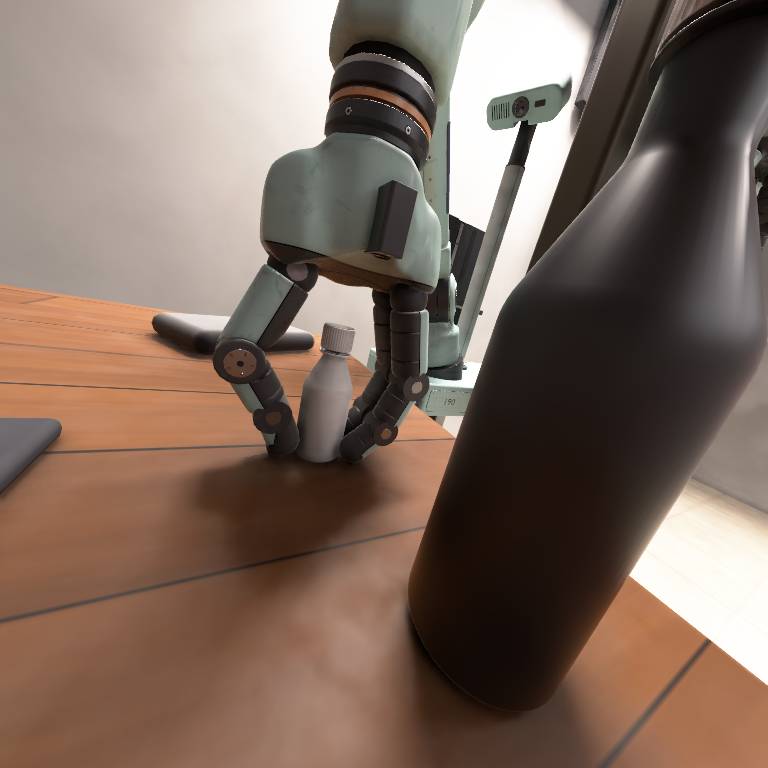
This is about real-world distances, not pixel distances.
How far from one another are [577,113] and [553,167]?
0.890 feet

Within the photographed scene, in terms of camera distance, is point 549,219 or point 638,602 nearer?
point 638,602

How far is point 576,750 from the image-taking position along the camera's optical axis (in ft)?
0.305

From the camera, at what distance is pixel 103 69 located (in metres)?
0.799

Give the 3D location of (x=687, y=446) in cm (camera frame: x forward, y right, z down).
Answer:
(6.7, 7.2, 1.5)

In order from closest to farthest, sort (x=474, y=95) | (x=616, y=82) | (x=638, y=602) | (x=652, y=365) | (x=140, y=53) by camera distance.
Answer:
1. (x=652, y=365)
2. (x=638, y=602)
3. (x=616, y=82)
4. (x=140, y=53)
5. (x=474, y=95)

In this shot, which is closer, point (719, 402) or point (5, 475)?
point (719, 402)

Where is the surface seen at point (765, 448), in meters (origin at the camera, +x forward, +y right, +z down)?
(2.507, 3.383, 0.572)

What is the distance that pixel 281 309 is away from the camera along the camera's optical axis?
6.26 inches

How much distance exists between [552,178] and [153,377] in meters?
2.113

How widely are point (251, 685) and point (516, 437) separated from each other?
0.373 feet

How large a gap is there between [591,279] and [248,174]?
1311mm

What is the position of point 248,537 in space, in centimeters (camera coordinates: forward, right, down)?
(13.9, -6.6, 7.5)

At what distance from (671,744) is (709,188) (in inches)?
7.03

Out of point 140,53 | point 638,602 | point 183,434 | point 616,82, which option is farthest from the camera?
point 140,53

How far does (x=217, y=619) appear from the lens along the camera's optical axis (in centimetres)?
10.4

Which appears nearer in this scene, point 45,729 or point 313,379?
point 45,729

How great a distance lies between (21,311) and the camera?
37.3 centimetres

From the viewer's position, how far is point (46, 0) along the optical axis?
723 mm

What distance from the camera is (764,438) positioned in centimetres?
251.5

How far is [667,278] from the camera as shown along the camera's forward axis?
6.2 centimetres

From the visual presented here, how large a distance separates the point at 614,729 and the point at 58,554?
0.219m

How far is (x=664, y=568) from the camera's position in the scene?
1491mm
